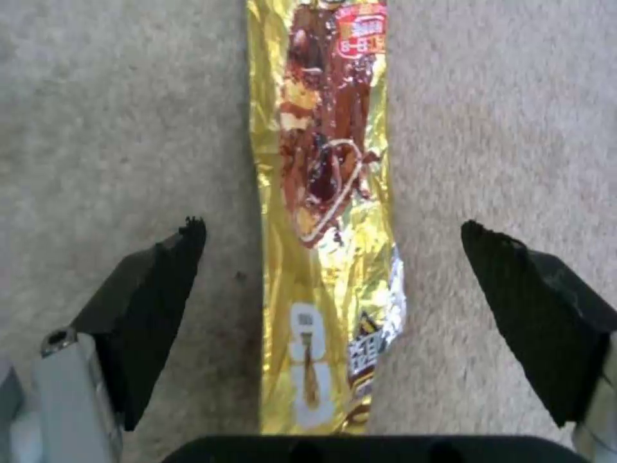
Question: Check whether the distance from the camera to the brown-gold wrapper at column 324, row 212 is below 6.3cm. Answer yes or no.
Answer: No.

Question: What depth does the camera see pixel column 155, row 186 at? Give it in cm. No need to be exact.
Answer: 12cm.

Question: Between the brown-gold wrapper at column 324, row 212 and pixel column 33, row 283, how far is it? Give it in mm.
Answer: 101mm.

